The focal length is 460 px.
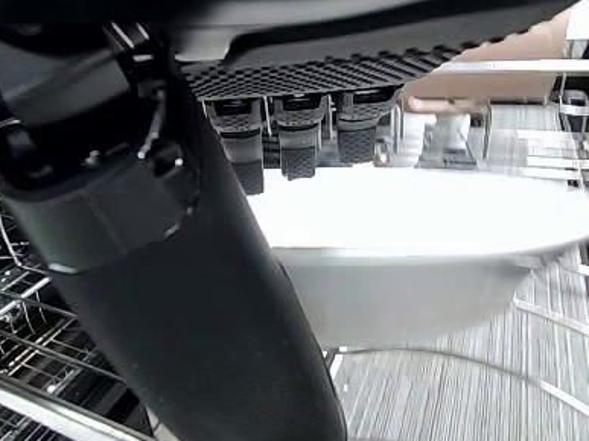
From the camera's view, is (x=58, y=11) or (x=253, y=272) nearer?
(x=58, y=11)

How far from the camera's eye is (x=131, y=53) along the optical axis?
57mm

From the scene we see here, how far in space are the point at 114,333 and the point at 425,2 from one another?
0.06m

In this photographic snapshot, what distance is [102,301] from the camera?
6.6cm

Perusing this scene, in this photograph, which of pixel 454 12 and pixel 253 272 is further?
pixel 253 272

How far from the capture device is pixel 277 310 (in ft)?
0.26

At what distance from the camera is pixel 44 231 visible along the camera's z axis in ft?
0.19

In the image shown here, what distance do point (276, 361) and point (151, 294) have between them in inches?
1.08

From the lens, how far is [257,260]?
76 mm

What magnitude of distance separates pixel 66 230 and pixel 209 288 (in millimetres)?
23

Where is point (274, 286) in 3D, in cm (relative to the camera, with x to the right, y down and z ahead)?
(-0.4, 1.2, 8.0)

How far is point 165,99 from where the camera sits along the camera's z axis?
2.37 inches

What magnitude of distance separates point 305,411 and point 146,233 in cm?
5.2

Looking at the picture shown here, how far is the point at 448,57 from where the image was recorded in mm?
71

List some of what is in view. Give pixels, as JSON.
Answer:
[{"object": "white bowl", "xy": [419, 245]}]

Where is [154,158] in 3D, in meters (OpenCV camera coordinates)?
(-0.018, -0.008, 0.058)

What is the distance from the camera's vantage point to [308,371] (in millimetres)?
89
